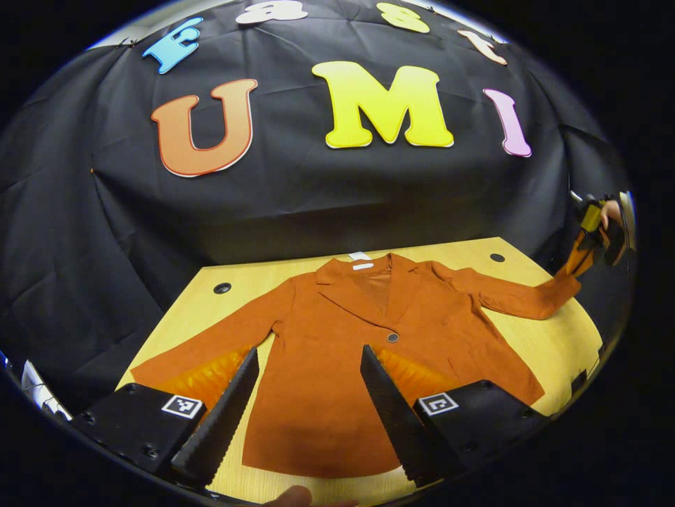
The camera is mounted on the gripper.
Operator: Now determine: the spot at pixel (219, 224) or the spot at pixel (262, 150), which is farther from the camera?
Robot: The spot at pixel (219, 224)
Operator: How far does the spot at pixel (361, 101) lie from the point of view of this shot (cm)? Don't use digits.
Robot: Forty-two centimetres
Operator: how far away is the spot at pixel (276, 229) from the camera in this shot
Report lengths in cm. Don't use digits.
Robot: Fifty-nine centimetres
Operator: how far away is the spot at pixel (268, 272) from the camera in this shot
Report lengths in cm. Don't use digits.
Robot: Sixty-three centimetres
